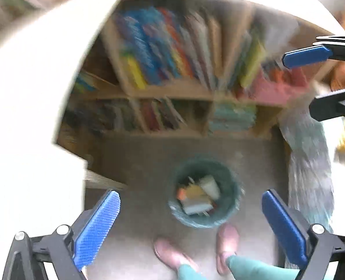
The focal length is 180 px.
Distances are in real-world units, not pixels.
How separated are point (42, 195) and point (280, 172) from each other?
990mm

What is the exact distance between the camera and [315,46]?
0.12 m

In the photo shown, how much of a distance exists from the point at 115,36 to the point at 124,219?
0.75 meters

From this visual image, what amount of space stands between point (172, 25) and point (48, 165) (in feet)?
1.38

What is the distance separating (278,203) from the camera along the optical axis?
8.1 centimetres

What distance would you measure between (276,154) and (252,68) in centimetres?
62.2

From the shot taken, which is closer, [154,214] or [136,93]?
[136,93]

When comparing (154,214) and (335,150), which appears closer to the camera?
(335,150)

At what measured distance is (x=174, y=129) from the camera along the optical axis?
0.91m

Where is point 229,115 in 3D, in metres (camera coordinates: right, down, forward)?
(0.237, -0.106, 0.708)

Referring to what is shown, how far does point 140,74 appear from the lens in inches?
20.21

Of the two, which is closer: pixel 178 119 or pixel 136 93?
pixel 136 93

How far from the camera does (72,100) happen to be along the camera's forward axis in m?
0.59

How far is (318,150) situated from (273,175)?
360mm

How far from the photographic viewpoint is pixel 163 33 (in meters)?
0.41

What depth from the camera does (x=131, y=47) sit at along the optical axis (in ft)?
1.35

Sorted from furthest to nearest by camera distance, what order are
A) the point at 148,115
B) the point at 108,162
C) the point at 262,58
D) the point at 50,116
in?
the point at 108,162 → the point at 148,115 → the point at 262,58 → the point at 50,116

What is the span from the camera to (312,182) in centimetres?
50.4

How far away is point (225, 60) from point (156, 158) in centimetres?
58.4

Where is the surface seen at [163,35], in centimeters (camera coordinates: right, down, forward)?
(-3.0, -27.5, 41.0)

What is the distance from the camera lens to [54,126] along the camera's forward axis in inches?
5.22

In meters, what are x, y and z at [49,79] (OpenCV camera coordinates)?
(-0.125, -0.061, 0.141)

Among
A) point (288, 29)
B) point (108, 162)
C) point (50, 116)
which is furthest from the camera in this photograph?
point (108, 162)
